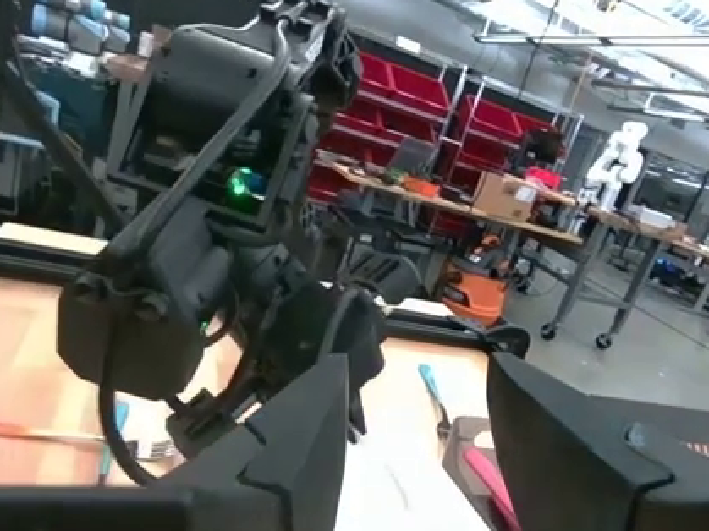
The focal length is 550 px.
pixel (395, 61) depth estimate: 4.6 meters
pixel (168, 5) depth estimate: 3.7 meters
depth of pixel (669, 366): 3.9 meters
